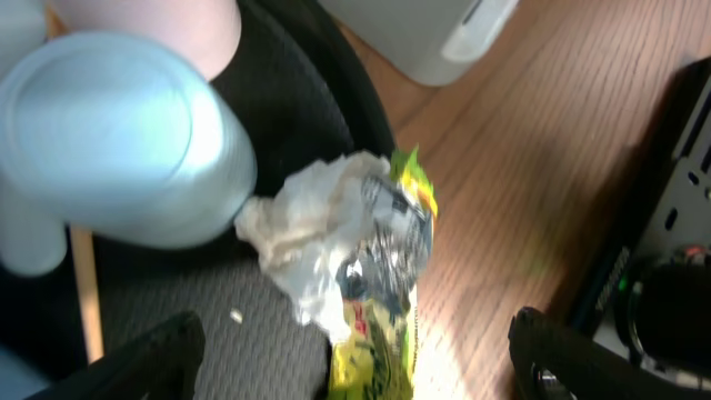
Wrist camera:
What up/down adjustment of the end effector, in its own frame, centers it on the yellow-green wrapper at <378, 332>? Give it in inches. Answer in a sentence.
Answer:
The up/down offset of the yellow-green wrapper at <378, 332> from the tool axis, in gripper coordinates, is 2.1 inches down.
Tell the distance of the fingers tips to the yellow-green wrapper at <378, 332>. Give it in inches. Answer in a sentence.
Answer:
Measured from the fingertips, the yellow-green wrapper at <378, 332> is 2.9 inches away.
